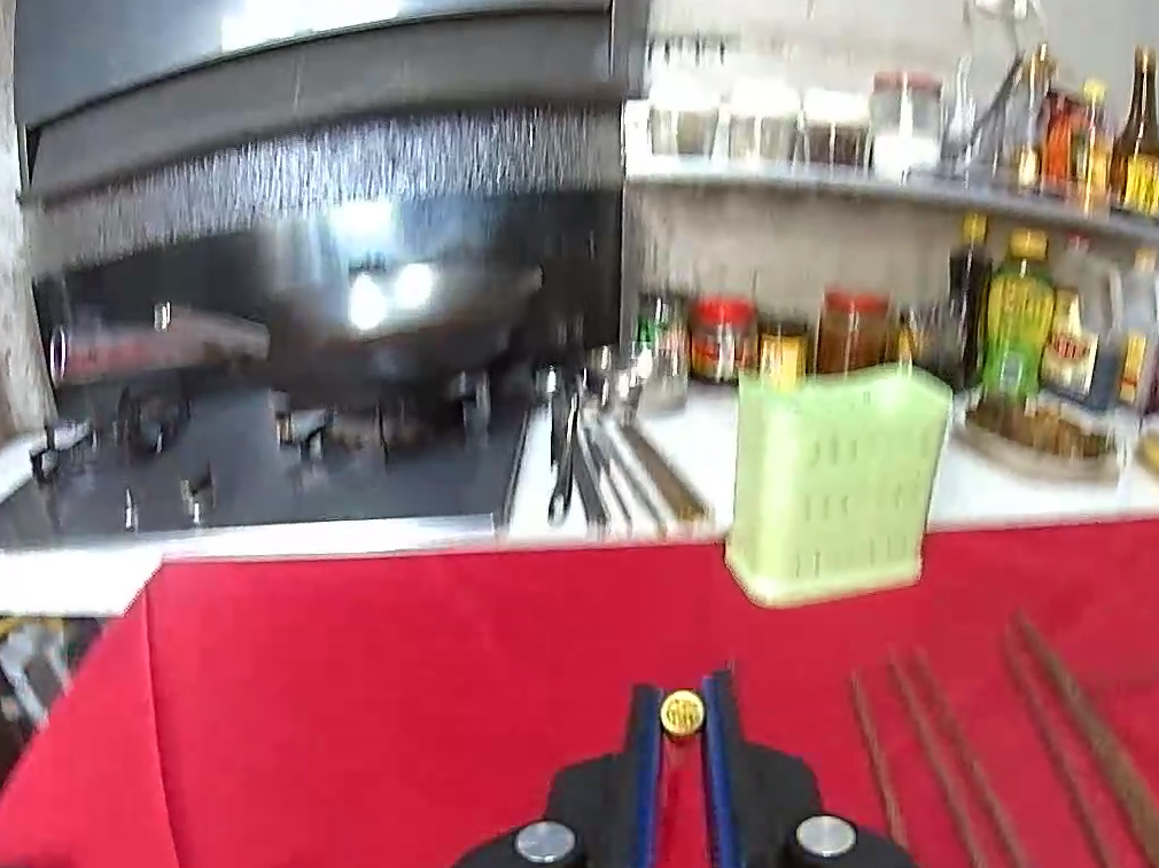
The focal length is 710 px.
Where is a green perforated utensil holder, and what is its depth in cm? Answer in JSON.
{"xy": [837, 458], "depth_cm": 44.8}
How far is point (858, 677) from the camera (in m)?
0.420
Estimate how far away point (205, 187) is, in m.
0.729
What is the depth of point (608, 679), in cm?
41.6
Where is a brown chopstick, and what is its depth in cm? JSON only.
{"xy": [1016, 664], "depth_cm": 42.3}
